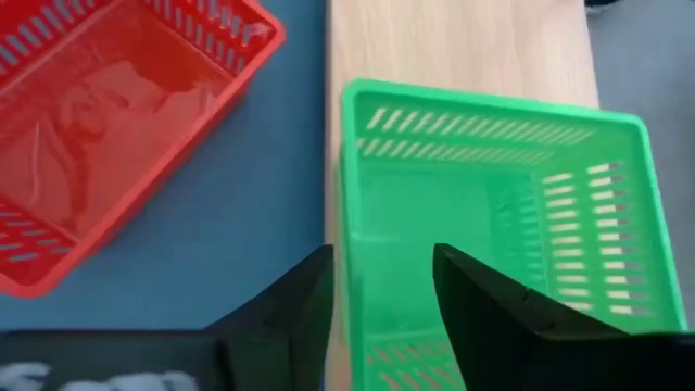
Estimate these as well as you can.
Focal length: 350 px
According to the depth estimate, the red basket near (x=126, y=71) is 0.200m from the camera.
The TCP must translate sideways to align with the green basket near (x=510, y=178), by 0.089m to the right.
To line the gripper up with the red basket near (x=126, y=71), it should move 0.138m to the left and 0.055m up.
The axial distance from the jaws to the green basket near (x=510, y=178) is 0.111m.
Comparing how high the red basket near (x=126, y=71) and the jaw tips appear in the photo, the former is higher.
